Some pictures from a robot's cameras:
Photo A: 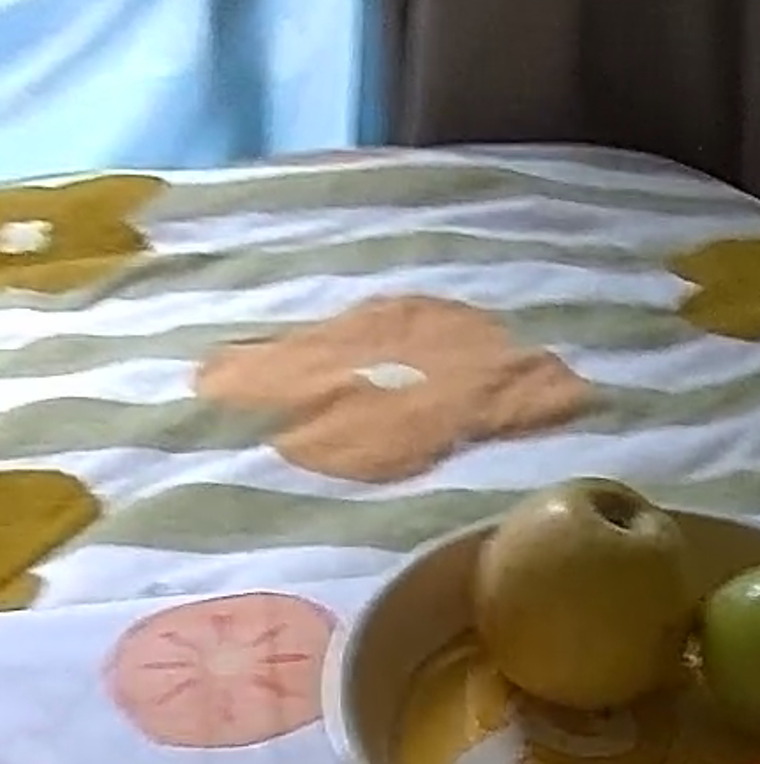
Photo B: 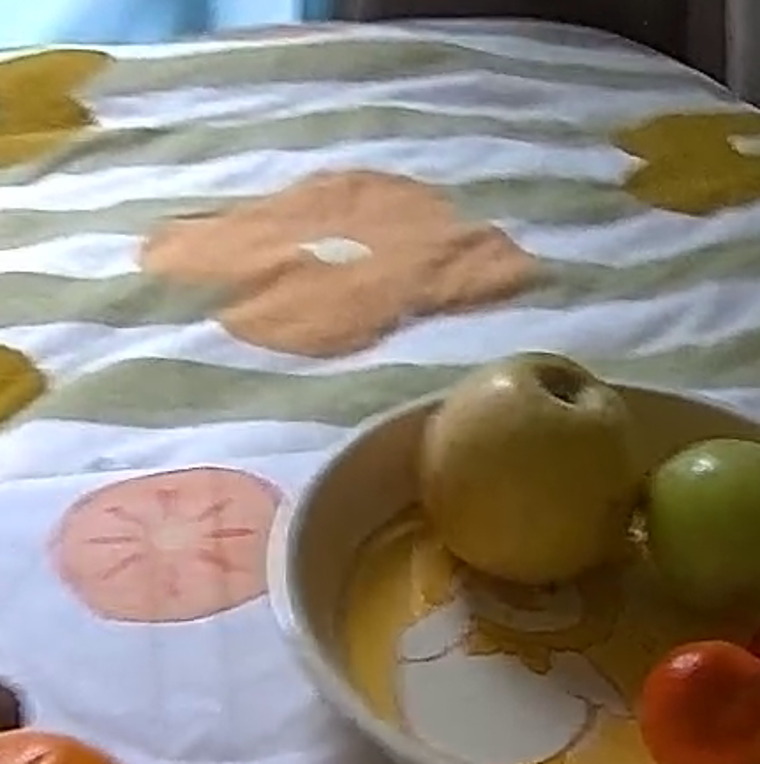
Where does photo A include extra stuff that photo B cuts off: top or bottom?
Top
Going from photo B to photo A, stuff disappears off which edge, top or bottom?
Bottom
